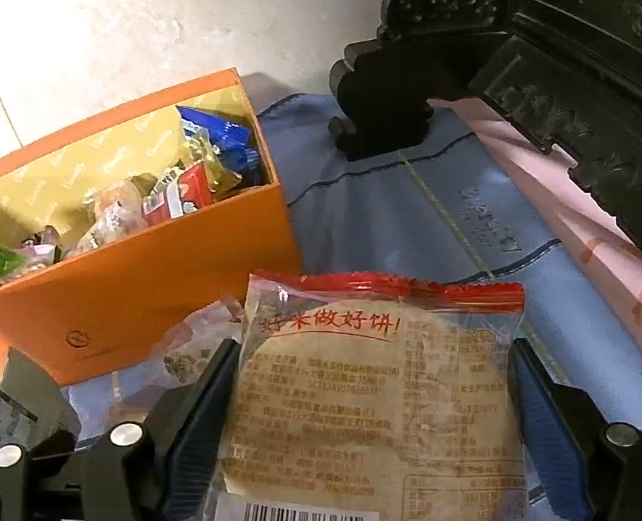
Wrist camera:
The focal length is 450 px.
distance camera the bench at pixel (411, 230)
No need to be exact. Spell it out. -> Thirty-eight centimetres
Compute the depth of the red-trimmed flatbread pack at pixel (374, 432) in camera coordinates. No need to be exact. Spell it out. -> Ten centimetres
Is the spot at (619, 398) at a shallower depth than the spot at (101, 14)? Write 1 for yes and 0 for no. -> 1
What's the as-the-crow-flies distance from the bench at pixel (411, 230) to the spot at (168, 276)? No need to be exact. Spell it out. -> Twenty-one centimetres
If I'm looking through this camera, how far away is the spot at (312, 351)? No need to be exact. Spell it out. -> Twelve centimetres
depth from camera for the spot at (165, 74)
No need to be exact. Spell it out. -> Forty-five centimetres
For this image, determine the depth of the spot at (618, 322). No need to be exact. Spell it out. -> Twenty-seven centimetres
